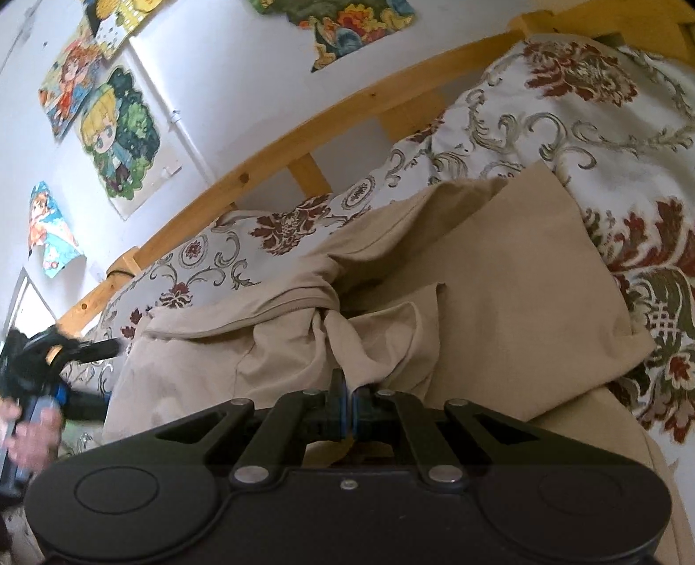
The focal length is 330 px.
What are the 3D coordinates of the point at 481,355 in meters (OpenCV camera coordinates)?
(0.071, 0.038, 0.162)

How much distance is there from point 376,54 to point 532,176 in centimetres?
45.5

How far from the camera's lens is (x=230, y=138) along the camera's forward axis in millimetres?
624

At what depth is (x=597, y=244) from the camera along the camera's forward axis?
0.564 feet

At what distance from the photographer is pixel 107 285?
2.209 feet

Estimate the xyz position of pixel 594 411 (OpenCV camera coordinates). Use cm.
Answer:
(9.5, 4.8, 9.4)

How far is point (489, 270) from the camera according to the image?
209mm

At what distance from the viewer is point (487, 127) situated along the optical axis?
344 millimetres

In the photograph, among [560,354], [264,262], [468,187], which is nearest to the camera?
[560,354]

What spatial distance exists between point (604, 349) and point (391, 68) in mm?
606

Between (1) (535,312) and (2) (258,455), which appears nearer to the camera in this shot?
(2) (258,455)

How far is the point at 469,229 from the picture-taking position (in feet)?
0.865

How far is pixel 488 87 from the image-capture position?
1.241 feet

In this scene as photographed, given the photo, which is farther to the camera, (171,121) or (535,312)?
(171,121)

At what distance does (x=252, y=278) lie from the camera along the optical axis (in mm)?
520

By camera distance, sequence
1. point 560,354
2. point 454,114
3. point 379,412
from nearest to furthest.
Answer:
1. point 379,412
2. point 560,354
3. point 454,114

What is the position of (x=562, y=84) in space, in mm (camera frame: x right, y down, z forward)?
(237, -224, 260)

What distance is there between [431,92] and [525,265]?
1.440 ft

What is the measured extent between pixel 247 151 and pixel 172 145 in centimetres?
19.5

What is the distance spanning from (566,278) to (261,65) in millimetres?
658

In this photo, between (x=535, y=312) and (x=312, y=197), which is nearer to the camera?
(x=535, y=312)

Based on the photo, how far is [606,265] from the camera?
0.160m

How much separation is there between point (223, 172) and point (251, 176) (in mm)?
114
